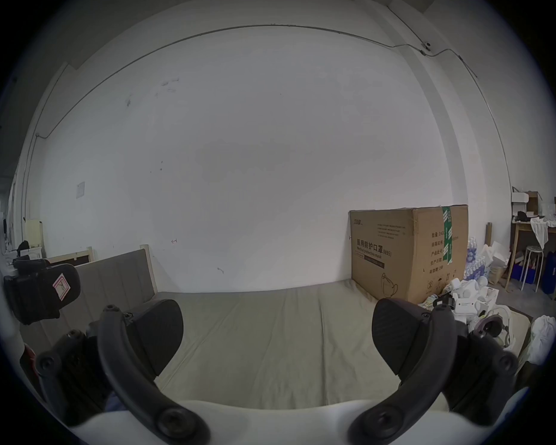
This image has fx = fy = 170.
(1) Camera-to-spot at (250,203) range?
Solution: 108.2 centimetres
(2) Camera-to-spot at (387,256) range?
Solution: 70.9 centimetres
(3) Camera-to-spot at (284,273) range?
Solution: 110.9 centimetres
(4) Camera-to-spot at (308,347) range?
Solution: 51.6 centimetres
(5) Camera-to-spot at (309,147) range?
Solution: 108.4 centimetres
